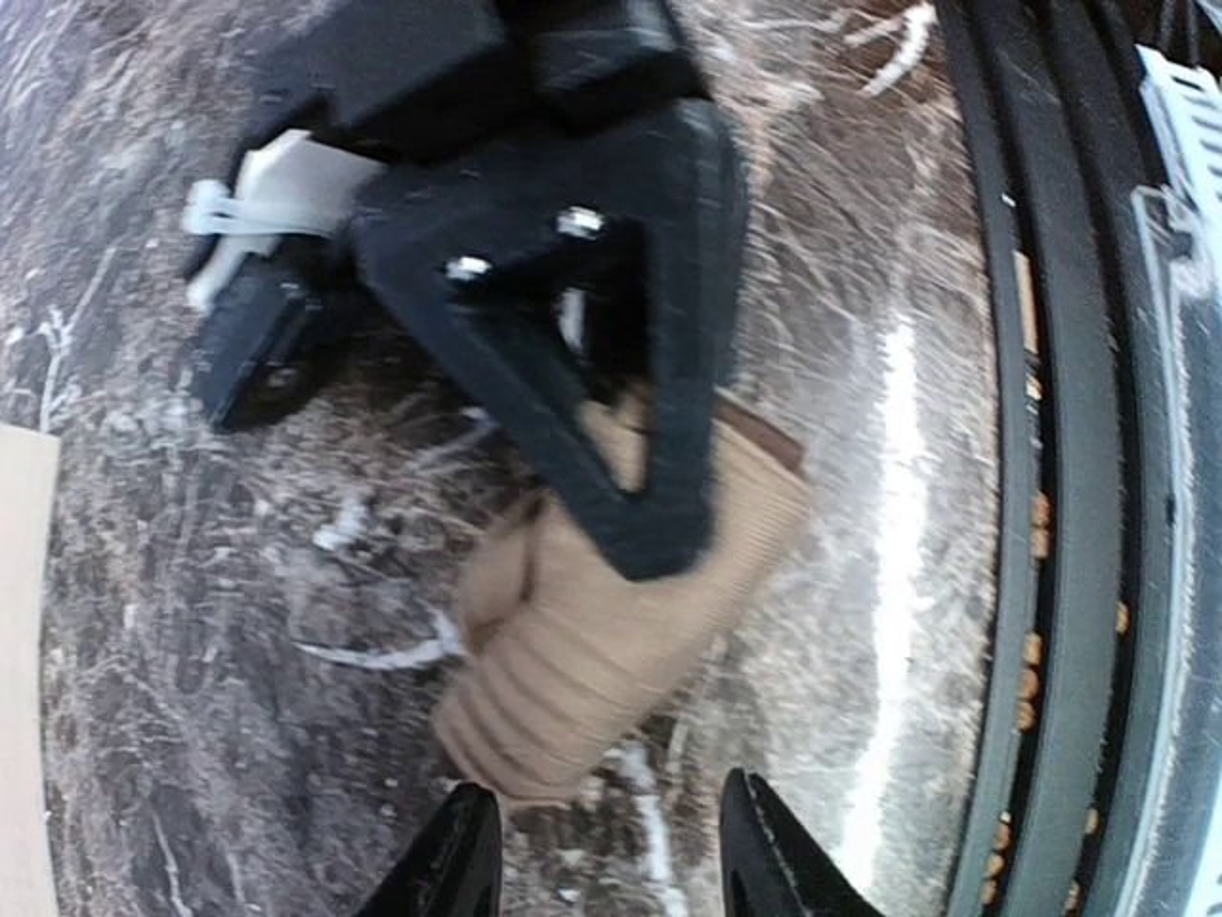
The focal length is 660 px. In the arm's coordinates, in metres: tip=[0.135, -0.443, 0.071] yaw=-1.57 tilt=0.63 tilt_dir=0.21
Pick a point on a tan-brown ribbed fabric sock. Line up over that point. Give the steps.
Tan-brown ribbed fabric sock: at (579, 648)
Going straight down, the gripper lands at: (644, 731)
Gap right in the image ≈ -0.008 m
Gap up in the image ≈ 0.024 m
Image right, in the arm's axes = (cos(yaw), sin(yaw)) = (cos(-1.57), sin(-1.57)) = (0.001, -1.000)
Image up, in the arm's axes = (-sin(yaw), cos(yaw)) = (1.000, 0.001)
Move = gap right × image right + gap up × image up = -0.008 × (0.001, -1.000) + 0.024 × (1.000, 0.001) = (0.024, 0.008) m
Goal = tip + move = (0.135, -0.443) + (0.024, 0.008) = (0.159, -0.435) m
Length of the move = √(0.024² + 0.008²) = 0.025 m
Lined up to begin with (within 0.02 m)? 0.025 ≥ 0.02, so no
